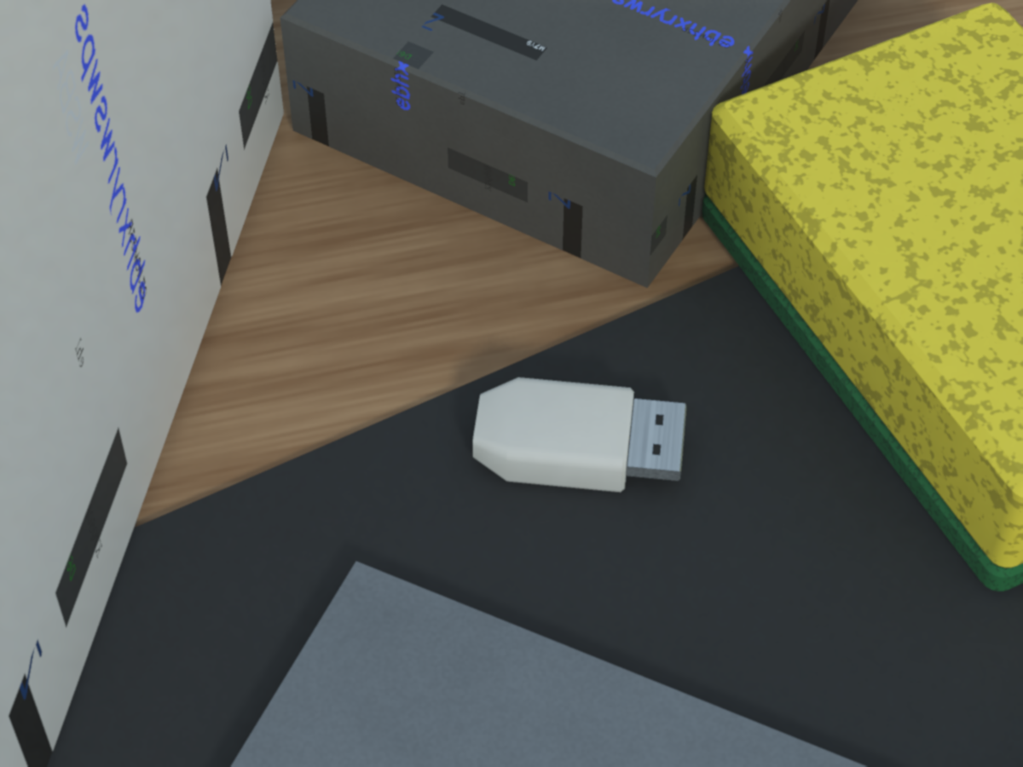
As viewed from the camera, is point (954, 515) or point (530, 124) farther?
point (530, 124)

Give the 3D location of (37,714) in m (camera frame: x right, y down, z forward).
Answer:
(-0.070, 0.049, 0.314)

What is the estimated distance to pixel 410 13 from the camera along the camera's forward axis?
38.3 centimetres

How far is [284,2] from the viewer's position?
0.43m

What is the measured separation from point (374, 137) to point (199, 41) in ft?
0.18

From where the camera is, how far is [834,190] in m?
0.36

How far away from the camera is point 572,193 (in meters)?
0.38

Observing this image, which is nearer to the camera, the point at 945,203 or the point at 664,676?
the point at 664,676

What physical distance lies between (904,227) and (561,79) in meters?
0.07

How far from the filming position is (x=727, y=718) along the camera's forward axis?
1.062 ft

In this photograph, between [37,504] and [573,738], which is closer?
[37,504]

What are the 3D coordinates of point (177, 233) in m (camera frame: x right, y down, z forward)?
(-0.055, -0.024, 0.349)

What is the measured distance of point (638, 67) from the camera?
0.38m

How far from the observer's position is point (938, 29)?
38.1 centimetres

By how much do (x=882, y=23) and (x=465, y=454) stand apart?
135 mm

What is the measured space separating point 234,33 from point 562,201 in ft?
0.21

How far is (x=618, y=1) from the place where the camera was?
0.39 m

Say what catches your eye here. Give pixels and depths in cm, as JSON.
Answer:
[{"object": "plug", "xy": [577, 435], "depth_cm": 35.1}]
